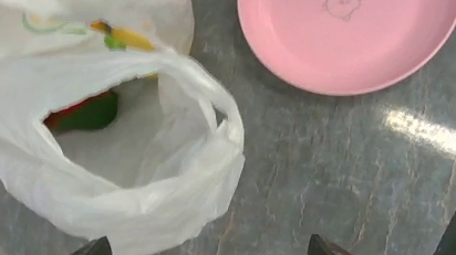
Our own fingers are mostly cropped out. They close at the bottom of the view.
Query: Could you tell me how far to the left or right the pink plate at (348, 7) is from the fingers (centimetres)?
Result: About 13.1 centimetres right, I think.
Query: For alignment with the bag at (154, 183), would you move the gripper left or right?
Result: Left for the bag at (154, 183).
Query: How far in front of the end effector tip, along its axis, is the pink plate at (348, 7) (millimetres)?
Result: Roughly 316 millimetres ahead of the tips.
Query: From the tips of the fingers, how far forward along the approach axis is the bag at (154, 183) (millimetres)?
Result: It's 55 millimetres.
